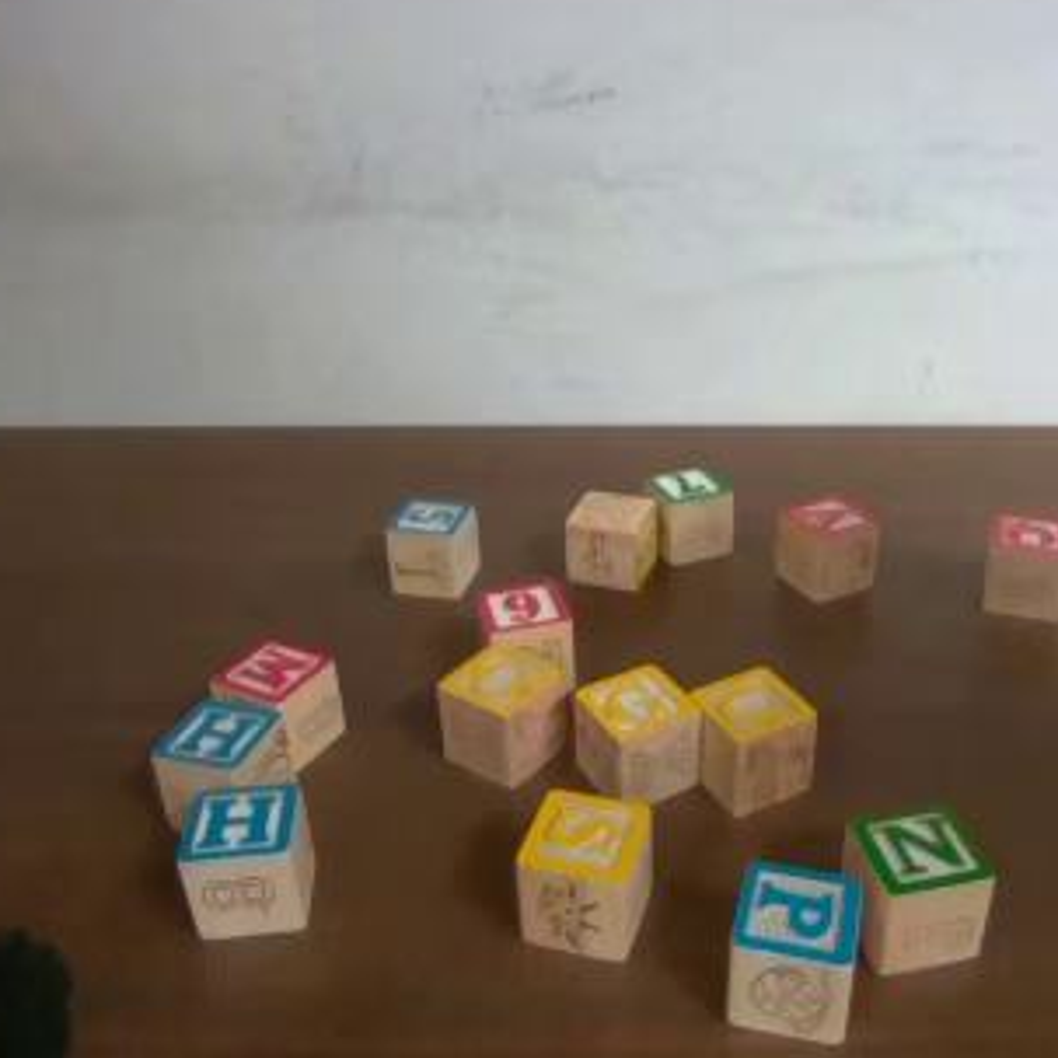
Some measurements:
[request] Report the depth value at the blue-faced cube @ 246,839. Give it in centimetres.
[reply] 30.6 centimeters
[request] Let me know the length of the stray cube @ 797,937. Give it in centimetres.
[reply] 4.1 centimeters
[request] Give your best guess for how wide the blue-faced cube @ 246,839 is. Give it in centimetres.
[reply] 3.4 centimeters
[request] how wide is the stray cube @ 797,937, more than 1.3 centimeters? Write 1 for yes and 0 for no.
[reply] 1
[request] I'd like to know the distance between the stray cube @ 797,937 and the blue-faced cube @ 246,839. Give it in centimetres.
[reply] 14.8 centimeters
